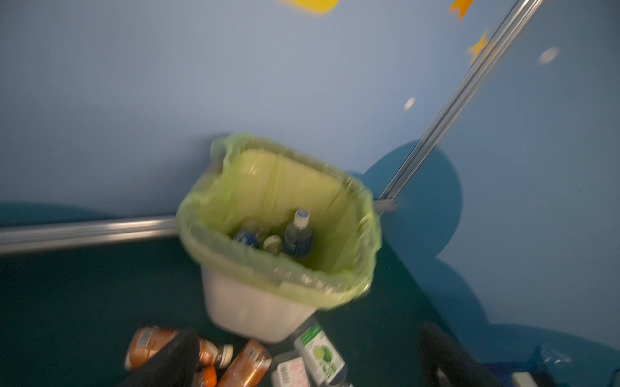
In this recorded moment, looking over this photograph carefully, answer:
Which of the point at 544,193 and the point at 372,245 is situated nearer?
the point at 372,245

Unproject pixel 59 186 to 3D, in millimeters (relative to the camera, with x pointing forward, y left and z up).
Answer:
(348, 398, 36)

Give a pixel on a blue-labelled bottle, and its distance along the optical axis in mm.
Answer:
(297, 234), 441 mm

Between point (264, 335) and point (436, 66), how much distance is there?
663 millimetres

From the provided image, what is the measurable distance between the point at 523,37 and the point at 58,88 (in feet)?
2.834

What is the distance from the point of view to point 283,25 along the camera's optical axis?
1.064 ft

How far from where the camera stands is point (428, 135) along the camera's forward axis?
0.662 meters

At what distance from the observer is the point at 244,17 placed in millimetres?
298

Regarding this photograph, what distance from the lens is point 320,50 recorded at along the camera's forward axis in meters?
0.371

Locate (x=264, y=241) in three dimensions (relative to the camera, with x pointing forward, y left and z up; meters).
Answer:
(0.462, 0.089, -0.064)

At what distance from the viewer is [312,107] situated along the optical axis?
442mm

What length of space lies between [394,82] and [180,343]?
565 millimetres

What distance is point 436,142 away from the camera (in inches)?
26.40

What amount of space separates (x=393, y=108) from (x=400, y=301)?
520mm

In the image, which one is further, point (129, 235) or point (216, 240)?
point (129, 235)

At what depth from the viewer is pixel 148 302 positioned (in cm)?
44.0

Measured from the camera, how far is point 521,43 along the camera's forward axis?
496 mm
